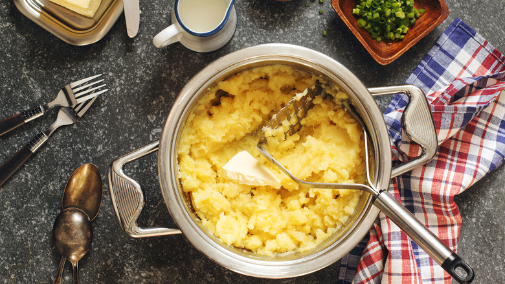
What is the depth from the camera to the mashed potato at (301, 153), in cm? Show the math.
Edge pixels: (272, 64), (272, 256)
Actual size across the line of sight ≈ 21.1 cm
Apparent size = 256 - 64 = 192 px
Focal length ≈ 700 px
Distance from the camera = focal length × actual size / apparent size = 700 × 21.1 / 192 = 76.9 cm
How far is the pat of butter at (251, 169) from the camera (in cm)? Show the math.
Edge pixels: (236, 153), (279, 188)
Actual size across the line of sight ≈ 6.0 cm
Apparent size = √((279 - 236)² + (188 - 153)²) = 55 px
Distance from the camera = focal length × actual size / apparent size = 700 × 6.0 / 55 = 76.4 cm
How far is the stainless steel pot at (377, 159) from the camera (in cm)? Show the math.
Edge pixels: (108, 175), (471, 280)
Actual size across the line of sight ≈ 39.9 cm
Apparent size = √((471 - 108)² + (280 - 175)²) = 378 px
Distance from the camera = focal length × actual size / apparent size = 700 × 39.9 / 378 = 73.9 cm
